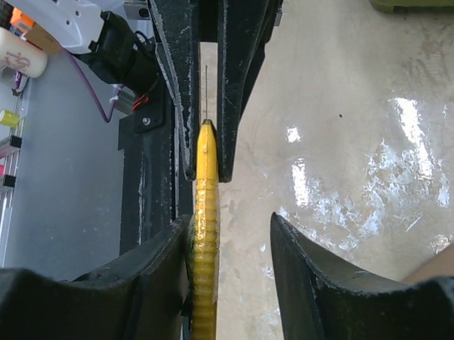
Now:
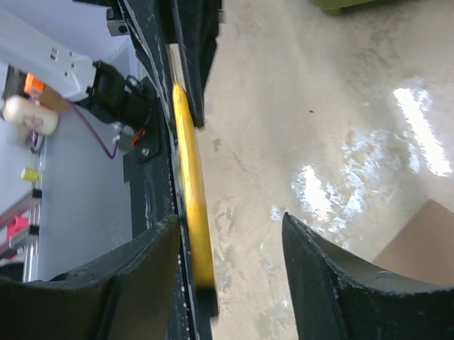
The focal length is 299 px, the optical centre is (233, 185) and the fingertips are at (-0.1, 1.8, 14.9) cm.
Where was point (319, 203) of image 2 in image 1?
[333, 216]
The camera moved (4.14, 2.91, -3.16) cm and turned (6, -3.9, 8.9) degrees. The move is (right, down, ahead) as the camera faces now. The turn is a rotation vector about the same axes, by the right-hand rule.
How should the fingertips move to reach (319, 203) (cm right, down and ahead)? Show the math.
In image 1: (333, 216)
Lens distortion: small
Without the rotation = (333, 216) rotated by (-6, 3.9, -8.9) degrees = (364, 231)
Shift in x = 364 - 319 = 45 px
Pixels from centre = 364 - 233 = 131 px
Depth = (focal length × move right - pixels from centre × move ahead) / shift = (299 × 4.14 - 131 × (-3.16)) / 45 = (1237.86 - (-413.96)) / 45 = 1651.82 / 45 = 36.7 cm
Right of the camera ≈ 10.7 cm
Down from the camera ≈ 2.3 cm
Offset = (right, down, depth) - fingertips = (10.7, 2.3, 36.7) - (-0.1, 1.8, 14.9) = (10.8, 0.5, 21.8) cm
Between the fingers? no
